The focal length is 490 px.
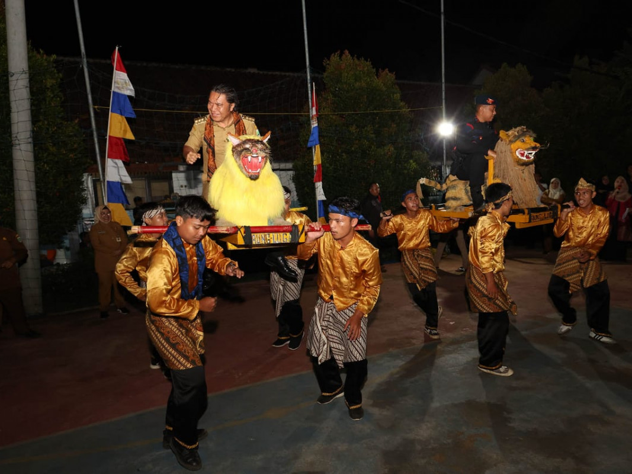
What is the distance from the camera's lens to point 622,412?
3.87m

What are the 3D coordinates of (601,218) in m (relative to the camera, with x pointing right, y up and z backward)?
(3.17, 0.20, -5.44)

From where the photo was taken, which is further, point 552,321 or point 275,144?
point 275,144

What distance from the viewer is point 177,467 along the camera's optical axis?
11.5ft

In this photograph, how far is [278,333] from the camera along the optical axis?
242 inches

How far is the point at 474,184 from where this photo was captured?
5172mm

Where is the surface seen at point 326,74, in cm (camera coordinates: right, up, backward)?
(25, 399, -1212)

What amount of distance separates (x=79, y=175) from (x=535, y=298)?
8912 millimetres

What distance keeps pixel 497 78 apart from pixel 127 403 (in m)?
19.6

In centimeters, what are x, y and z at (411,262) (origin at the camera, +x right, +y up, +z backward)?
(116, -31, -597)

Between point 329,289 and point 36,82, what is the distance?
8.02 meters

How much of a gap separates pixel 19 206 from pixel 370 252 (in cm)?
649

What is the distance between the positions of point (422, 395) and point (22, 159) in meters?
7.11

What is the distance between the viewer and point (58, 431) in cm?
418

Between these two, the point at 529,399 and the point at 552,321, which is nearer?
the point at 529,399

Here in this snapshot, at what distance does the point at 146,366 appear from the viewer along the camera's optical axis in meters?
5.62

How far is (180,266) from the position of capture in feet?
11.4

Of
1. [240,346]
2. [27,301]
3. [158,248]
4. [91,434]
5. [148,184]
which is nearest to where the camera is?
[158,248]

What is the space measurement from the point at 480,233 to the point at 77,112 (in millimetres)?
14454

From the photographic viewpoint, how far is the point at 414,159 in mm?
13612

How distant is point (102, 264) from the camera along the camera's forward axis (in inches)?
301

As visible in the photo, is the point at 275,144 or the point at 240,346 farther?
the point at 275,144

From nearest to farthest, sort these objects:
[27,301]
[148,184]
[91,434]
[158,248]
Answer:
[158,248] → [91,434] → [27,301] → [148,184]
